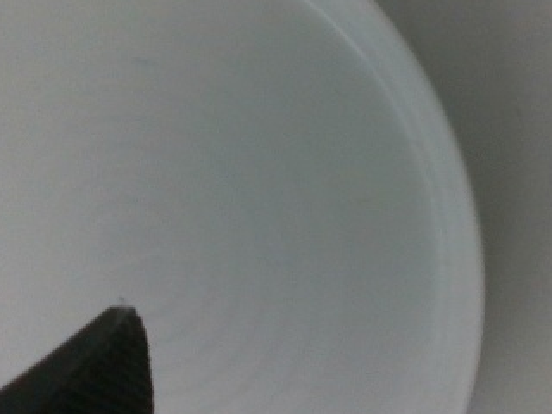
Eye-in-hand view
Operator: Move the end effector until it points at the white bowl seen at (133, 150) — how far in each direction, sideways and vertical (metres)? Roughly is fine.
Robot: left 0.06 meters / up 0.01 meters
Operator: How far forward is the white bowl seen at (133, 150), measured from the fingertips along where the gripper points (metres)? Roughly is fine.
Robot: 0.09 meters
